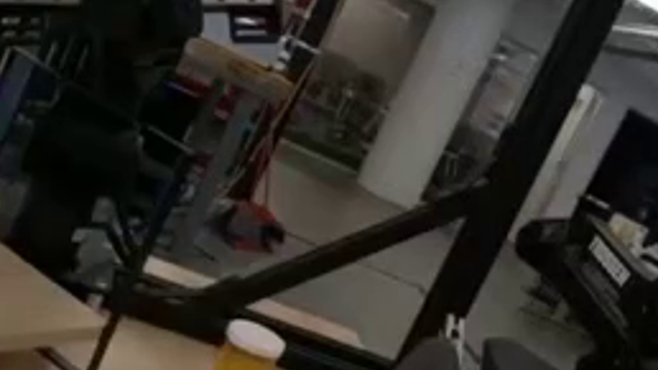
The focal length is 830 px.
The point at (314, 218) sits 4.74 m from the camera.
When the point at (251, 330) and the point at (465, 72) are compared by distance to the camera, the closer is the point at (251, 330).
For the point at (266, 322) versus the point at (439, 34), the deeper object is the point at (439, 34).
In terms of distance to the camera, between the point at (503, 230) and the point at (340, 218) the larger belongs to the point at (340, 218).
